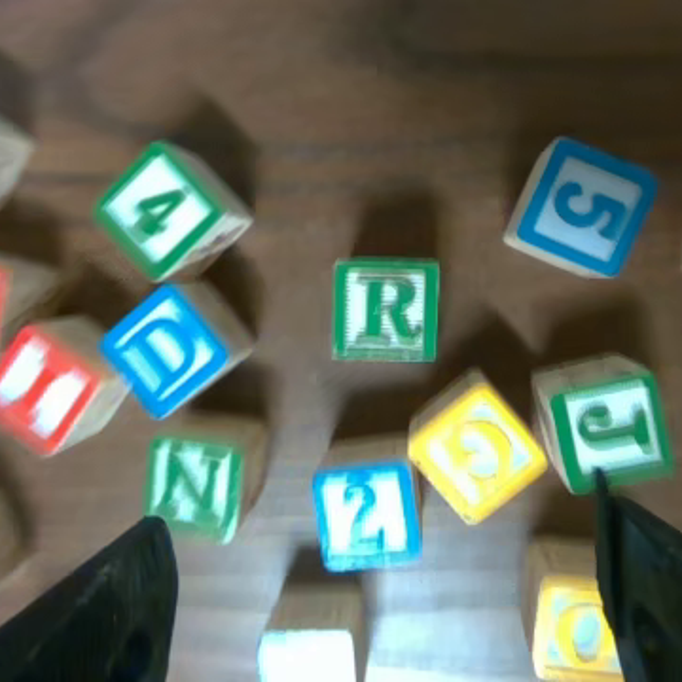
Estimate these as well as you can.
Q: Which has fewer pixel columns between it and the image's left edge: the yellow block near (573, 635) or the blue block near (163, 349)?
A: the blue block
Q: To crop the yellow block near (573, 635) out of the photo while keeping the blue block near (163, 349), which edge should you trim from: bottom or top?
A: bottom
Q: Which way would a fan aimed from the yellow block near (573, 635) at the blue block near (163, 349) push the air, left or right as seen by the camera?
A: left
Q: Rotating the picture 90 degrees counterclockwise, which would sit farther left, the blue block near (163, 349) or the yellow block near (573, 635)?
A: the blue block
